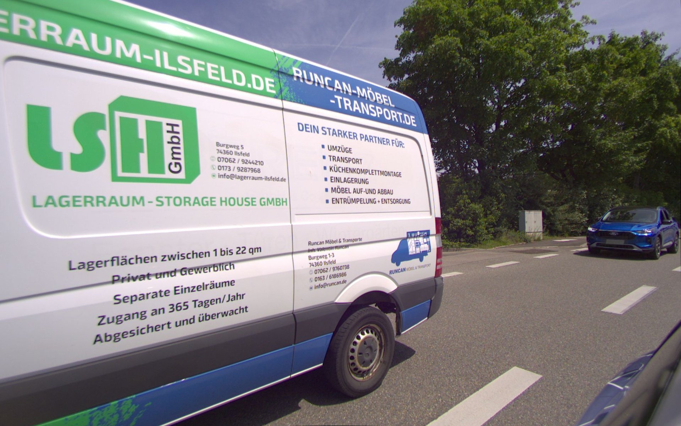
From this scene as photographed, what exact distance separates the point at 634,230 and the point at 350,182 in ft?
40.4

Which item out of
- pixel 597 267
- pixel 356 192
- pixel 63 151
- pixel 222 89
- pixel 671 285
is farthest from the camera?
pixel 597 267

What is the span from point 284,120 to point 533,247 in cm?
1424

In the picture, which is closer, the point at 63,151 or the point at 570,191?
the point at 63,151

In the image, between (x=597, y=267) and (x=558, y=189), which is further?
(x=558, y=189)

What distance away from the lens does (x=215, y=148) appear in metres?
2.12

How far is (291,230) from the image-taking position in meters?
2.39

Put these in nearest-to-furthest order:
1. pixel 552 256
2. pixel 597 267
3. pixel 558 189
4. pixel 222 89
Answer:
1. pixel 222 89
2. pixel 597 267
3. pixel 552 256
4. pixel 558 189

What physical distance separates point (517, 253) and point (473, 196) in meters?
3.66

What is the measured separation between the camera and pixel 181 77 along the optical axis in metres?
2.01

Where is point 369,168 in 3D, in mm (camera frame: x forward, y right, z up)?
(2913, 277, 319)

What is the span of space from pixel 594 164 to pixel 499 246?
9.88 metres

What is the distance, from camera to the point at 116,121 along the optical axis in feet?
5.87

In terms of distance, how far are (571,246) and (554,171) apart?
313 inches

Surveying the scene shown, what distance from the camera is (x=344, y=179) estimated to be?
9.16ft

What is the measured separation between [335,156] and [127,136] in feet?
4.66

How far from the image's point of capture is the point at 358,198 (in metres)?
2.82

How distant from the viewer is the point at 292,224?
241 centimetres

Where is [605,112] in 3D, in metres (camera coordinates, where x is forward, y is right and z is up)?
(18.36, 14.04, 4.83)

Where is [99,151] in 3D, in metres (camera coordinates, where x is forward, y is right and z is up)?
(1.73, -1.16, 0.27)

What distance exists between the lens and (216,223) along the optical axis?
6.82 feet

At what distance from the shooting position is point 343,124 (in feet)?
9.29

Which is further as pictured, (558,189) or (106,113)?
(558,189)
